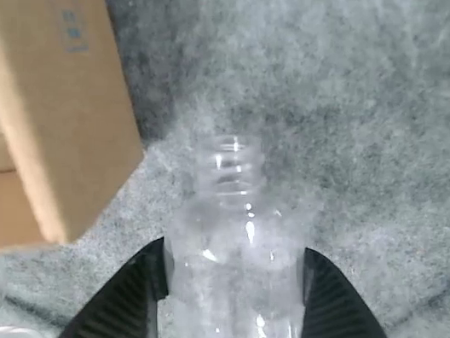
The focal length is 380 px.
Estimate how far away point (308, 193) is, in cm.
12.9
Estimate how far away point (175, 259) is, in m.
0.125
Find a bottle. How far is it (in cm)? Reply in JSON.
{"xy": [233, 250], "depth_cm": 12.5}
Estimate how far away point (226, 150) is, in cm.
12.3
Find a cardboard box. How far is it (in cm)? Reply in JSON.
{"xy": [52, 148], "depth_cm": 6.8}
